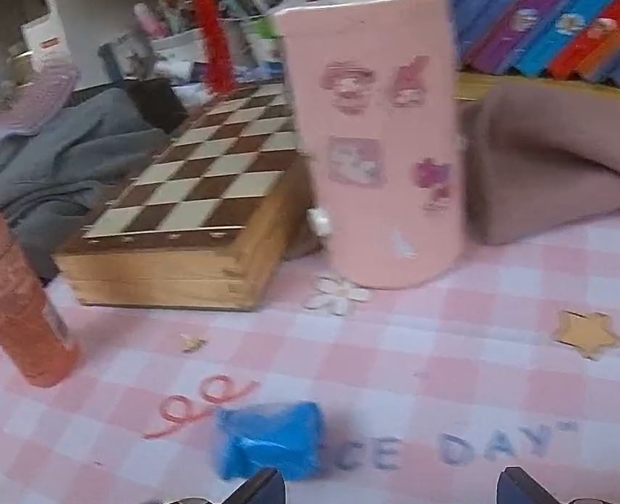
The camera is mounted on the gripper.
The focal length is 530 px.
### Is the distance from the camera to pixel (x=396, y=405) smaller than the distance from the camera to pixel (x=285, y=311)?
[A] Yes
[B] No
A

### the depth at pixel (x=589, y=172)?
[A] 7 cm
[B] 32 cm
[C] 15 cm
[D] 69 cm
B

### Which of pixel (x=134, y=116) or pixel (x=68, y=350) is the shorter distance from the camera?
[A] pixel (x=134, y=116)
[B] pixel (x=68, y=350)
B

### Tell me the distance from the viewpoint to pixel (x=530, y=16).
[A] 20 cm
[B] 42 cm
B

### Find the depth of pixel (x=56, y=447).
[A] 128 cm
[B] 12 cm
[C] 27 cm
[D] 59 cm
C

